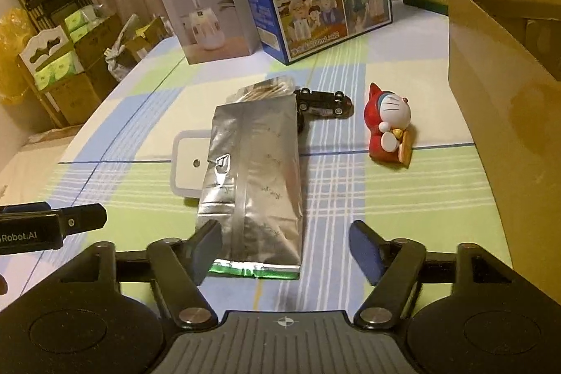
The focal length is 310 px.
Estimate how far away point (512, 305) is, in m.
0.050
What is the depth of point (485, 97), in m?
0.216
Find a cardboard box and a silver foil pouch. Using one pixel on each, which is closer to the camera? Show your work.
Cardboard box: pixel (550, 169), depth ≈ 11.8 cm
Silver foil pouch: pixel (252, 190), depth ≈ 24.0 cm
Comparison: 11.8 < 24.0
Closer: cardboard box
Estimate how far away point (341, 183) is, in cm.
27.4
